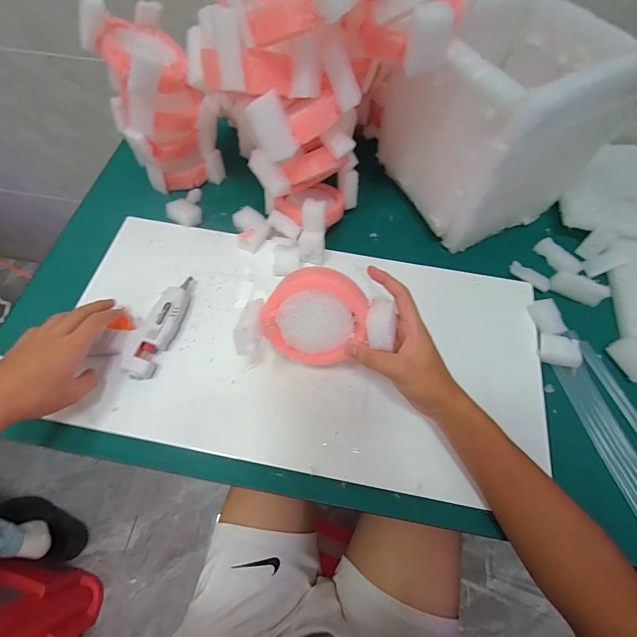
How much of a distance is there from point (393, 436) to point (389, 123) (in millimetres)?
437

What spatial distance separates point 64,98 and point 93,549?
115.8 cm

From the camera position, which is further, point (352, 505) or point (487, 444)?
point (352, 505)

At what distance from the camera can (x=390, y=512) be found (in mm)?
382

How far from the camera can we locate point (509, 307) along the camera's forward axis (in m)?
0.48

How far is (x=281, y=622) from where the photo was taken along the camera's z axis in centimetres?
43.4

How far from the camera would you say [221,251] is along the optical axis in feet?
1.70

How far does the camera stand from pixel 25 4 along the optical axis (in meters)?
0.62

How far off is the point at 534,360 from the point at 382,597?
343mm

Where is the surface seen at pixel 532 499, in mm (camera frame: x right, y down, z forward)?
(193, 163, 325)

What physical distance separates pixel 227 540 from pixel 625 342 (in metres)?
0.57

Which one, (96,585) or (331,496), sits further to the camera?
(96,585)

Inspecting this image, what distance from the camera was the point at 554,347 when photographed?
1.469 feet

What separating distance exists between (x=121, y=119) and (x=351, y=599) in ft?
2.36

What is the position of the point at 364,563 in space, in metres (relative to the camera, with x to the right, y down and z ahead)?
(0.061, 0.324, 0.477)

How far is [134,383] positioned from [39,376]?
10.3cm

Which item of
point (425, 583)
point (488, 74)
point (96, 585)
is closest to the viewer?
point (488, 74)

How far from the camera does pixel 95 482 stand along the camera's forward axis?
1.08m

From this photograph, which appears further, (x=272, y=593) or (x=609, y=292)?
(x=609, y=292)

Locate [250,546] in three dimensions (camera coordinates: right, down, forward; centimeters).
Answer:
(-8.6, 28.6, 45.4)

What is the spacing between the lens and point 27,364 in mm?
340

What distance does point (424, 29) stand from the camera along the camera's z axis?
1.120 ft

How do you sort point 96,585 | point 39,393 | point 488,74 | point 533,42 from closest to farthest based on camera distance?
point 39,393 → point 488,74 → point 533,42 → point 96,585
